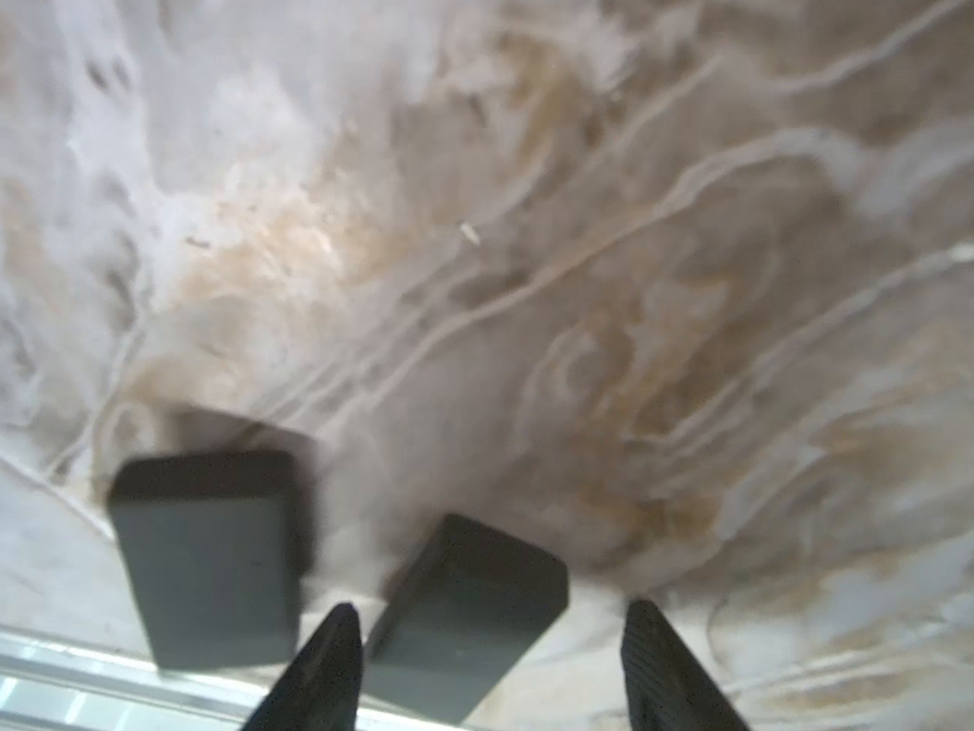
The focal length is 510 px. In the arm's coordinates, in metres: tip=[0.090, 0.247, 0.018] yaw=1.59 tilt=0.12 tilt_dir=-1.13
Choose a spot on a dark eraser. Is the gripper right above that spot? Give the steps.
Dark eraser: at (462, 620)
Where the gripper would land: (497, 631)
Gap right in the image ≈ -0.006 m
Gap up in the image ≈ 0.006 m
Image right, in the arm's axes = (cos(yaw), sin(yaw)) = (cos(1.59), sin(1.59)) = (-0.019, 1.000)
Image up, in the arm's axes = (-sin(yaw), cos(yaw)) = (-1.000, -0.019)
Move = gap right · image right + gap up · image up = -0.006 · (-0.019, 1.000) + 0.006 · (-1.000, -0.019) = (-0.006, -0.006) m
New position = tip + move = (0.090, 0.247) + (-0.006, -0.006) = (0.084, 0.241) m
Distance to move = √((-0.006)² + (-0.006)²) = 0.008 m
Lined up (within 0.02 m)? 0.008 < 0.02, so yes
